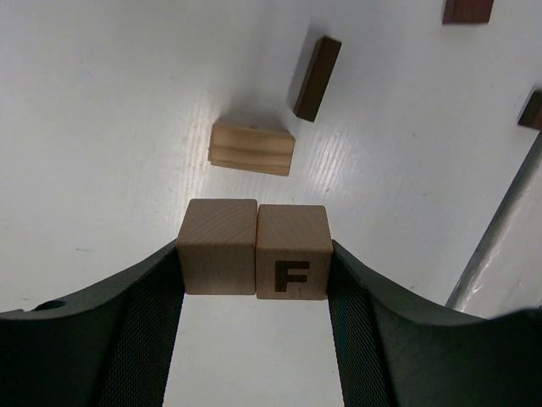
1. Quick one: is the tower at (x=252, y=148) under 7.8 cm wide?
Yes
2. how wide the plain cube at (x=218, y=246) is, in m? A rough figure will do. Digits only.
0.03
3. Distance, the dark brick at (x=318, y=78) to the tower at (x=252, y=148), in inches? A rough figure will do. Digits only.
3
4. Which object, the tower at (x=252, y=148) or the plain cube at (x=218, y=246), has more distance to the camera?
tower
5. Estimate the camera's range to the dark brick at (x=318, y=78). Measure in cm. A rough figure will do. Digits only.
24
